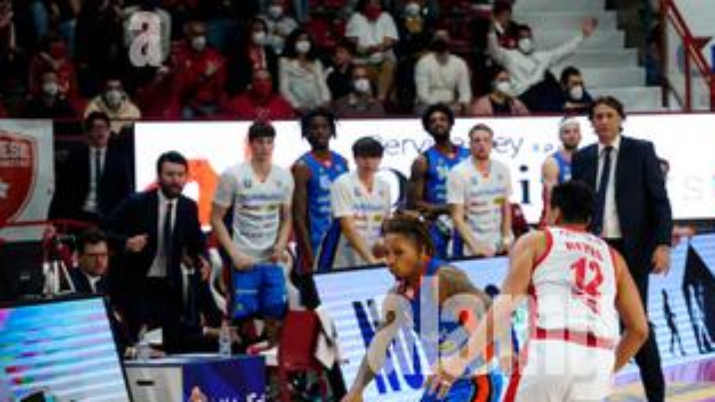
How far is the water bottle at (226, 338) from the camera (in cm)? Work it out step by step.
Opposite edges: (225, 320), (225, 355)
Real span ≈ 27.7 cm
Span in pixels = 355 - 320 = 35 px
Focal length ≈ 2220 px
Distance = focal length * real span / span in pixels = 2220 * 27.7 / 35 = 1757.0 cm
